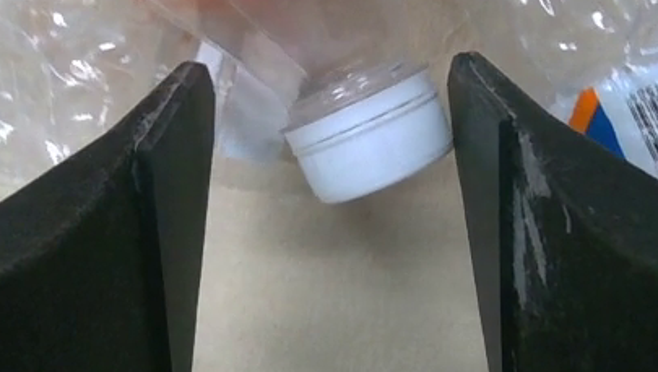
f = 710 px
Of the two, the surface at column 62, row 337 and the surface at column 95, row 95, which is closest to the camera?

The surface at column 62, row 337

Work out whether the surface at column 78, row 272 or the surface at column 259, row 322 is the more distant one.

The surface at column 259, row 322

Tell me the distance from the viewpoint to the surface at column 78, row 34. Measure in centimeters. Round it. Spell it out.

Twenty-two centimetres

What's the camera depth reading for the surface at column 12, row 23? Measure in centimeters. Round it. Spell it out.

Twenty-two centimetres

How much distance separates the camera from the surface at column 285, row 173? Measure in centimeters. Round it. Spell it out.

Twenty-two centimetres

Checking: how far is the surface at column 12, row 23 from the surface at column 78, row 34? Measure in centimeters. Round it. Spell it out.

Two centimetres

